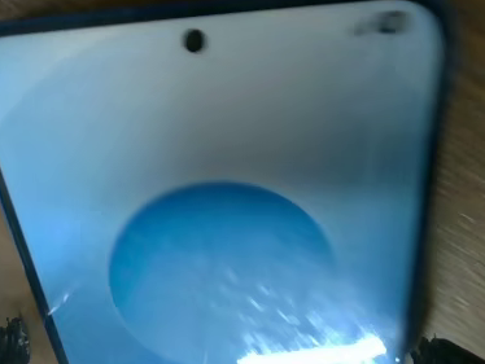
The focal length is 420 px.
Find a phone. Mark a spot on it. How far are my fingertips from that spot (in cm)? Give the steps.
Where the fingertips would meet: pixel (226, 358), depth ≈ 9.5 cm
Phone: pixel (205, 131), depth ≈ 8.5 cm
Forward = object depth - fingertip depth = 8.5 - 9.5 = -1.0 cm
Right of the fingertips ≈ -0.4 cm
Down from the fingertips ≈ -4.9 cm
Total distance = √(forward² + right² + down²) = √((-1.0)² + (-0.4)² + (-4.9)²) = 5.0 cm
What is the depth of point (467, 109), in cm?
8.4
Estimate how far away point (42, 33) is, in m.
0.08
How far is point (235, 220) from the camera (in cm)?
9.1
